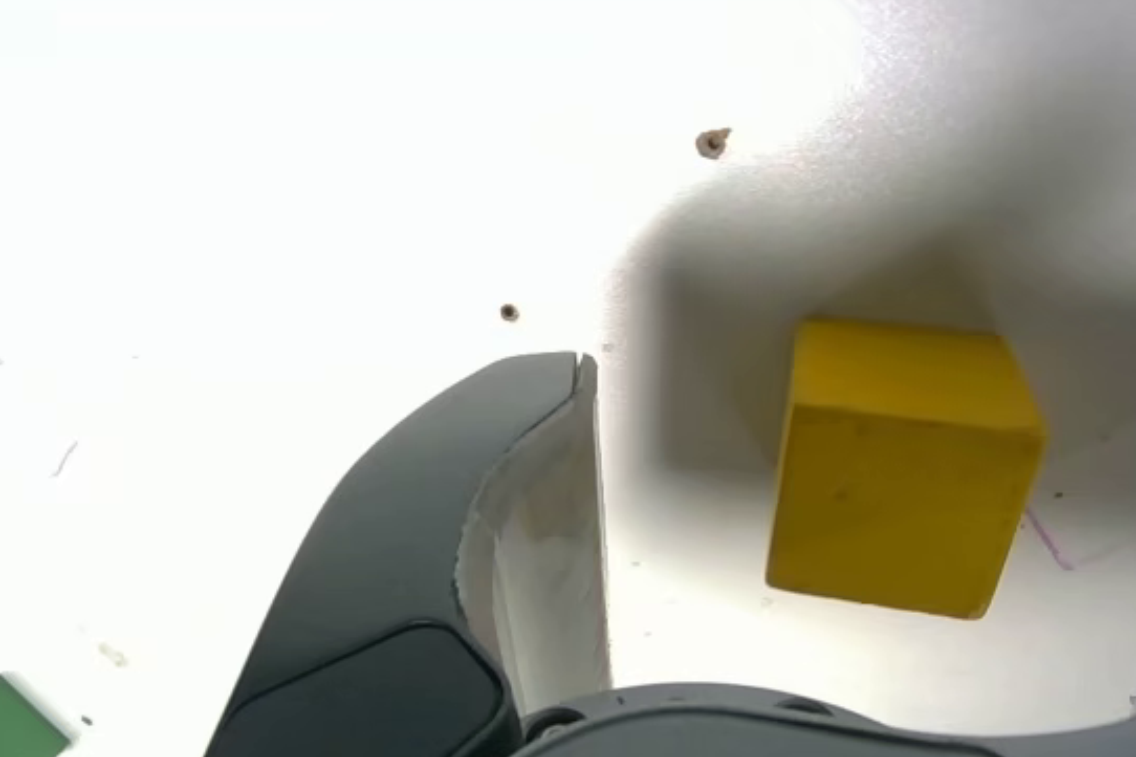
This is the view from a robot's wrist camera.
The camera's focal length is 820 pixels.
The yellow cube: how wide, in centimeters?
About 4.1 cm
